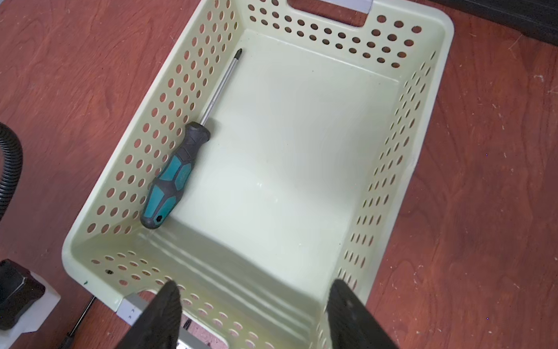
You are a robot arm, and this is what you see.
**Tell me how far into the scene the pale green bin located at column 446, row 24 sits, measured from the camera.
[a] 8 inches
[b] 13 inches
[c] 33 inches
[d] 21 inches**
a

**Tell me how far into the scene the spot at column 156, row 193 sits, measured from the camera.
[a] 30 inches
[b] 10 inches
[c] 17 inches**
b

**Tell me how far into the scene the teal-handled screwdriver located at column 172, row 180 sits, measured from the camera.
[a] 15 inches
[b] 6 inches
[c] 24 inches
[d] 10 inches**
d

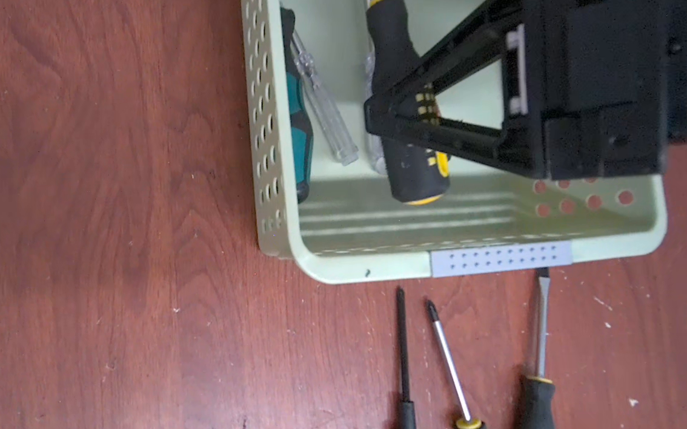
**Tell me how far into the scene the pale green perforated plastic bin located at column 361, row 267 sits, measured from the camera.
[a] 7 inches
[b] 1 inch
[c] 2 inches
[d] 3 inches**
a

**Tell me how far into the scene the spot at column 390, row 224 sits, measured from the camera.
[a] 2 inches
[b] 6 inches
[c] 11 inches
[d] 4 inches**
c

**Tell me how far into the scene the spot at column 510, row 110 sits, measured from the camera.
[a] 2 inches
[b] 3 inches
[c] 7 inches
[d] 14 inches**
c

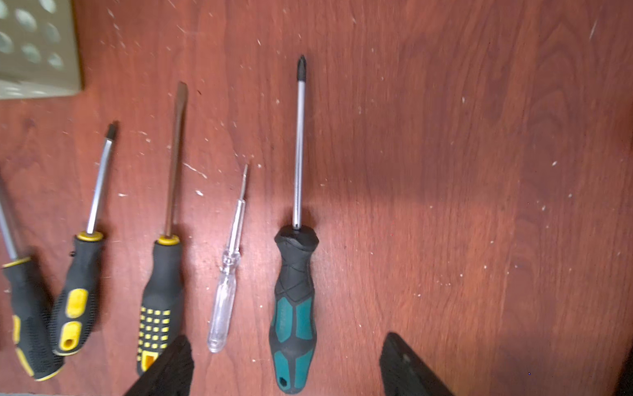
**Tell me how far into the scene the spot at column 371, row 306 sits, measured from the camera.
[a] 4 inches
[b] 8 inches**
b

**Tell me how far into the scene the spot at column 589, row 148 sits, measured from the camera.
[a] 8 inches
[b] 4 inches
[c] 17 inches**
a

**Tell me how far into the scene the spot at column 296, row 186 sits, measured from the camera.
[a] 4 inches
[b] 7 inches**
b

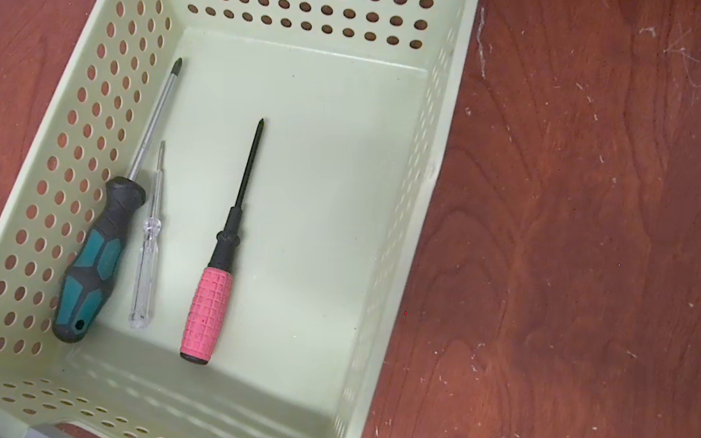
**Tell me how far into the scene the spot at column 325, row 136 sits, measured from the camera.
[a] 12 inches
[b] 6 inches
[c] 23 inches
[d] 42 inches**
a

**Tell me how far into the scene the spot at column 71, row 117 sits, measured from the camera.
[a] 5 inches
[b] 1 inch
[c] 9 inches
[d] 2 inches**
c

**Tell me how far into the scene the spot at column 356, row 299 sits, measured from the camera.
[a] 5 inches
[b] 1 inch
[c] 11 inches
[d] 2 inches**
c

